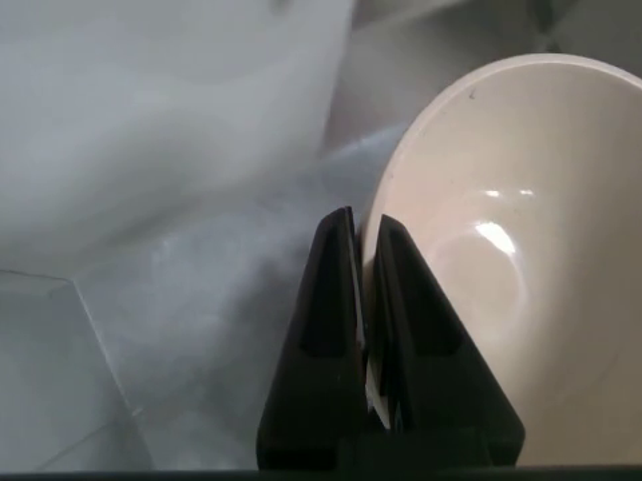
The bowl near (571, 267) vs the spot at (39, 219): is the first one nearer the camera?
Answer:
Yes.
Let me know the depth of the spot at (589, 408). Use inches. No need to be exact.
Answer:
6 in.
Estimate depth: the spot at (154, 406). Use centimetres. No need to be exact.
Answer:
68 cm.
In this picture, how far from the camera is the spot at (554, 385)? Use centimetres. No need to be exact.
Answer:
16 cm.
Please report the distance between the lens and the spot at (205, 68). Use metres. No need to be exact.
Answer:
0.30 m.
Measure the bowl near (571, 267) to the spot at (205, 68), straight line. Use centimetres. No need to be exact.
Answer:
25 cm.
